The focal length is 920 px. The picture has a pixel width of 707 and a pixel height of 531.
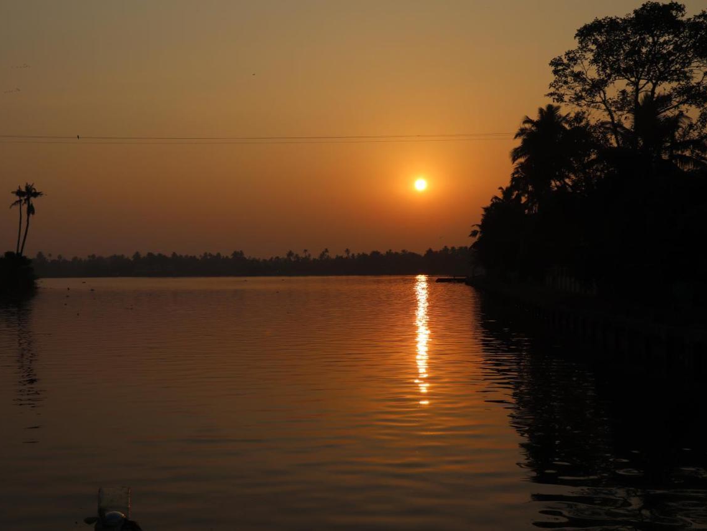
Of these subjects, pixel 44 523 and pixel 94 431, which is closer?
pixel 44 523

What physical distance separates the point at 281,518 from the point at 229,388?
1553 cm

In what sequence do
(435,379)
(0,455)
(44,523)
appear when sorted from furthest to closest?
(435,379)
(0,455)
(44,523)

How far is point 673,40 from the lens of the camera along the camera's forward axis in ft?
190

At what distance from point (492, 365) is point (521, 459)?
1859cm

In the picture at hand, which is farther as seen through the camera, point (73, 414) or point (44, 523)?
point (73, 414)

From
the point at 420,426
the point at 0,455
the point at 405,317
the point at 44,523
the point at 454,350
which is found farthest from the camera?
the point at 405,317

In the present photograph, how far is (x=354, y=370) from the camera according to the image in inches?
1336

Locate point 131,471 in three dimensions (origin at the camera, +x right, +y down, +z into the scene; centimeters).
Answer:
(-405, 376, 1666)

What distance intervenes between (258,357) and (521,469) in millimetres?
23301

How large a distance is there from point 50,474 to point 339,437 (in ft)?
20.8

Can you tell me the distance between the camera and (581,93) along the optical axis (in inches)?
2427

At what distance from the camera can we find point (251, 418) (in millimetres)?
22736

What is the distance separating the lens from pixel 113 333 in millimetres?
53581

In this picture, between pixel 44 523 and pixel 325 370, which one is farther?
pixel 325 370

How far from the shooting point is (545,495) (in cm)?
1462

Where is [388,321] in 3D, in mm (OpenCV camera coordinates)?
(2587, 4090, 67000)

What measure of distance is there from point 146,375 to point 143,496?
18036 millimetres

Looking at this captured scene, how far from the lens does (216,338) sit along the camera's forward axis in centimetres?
4952

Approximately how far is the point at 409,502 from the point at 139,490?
4.53 meters

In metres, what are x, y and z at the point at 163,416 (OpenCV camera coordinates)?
(-4.80, 3.81, 23.13)

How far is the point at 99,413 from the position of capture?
23.7 metres

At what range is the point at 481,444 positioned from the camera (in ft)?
63.0
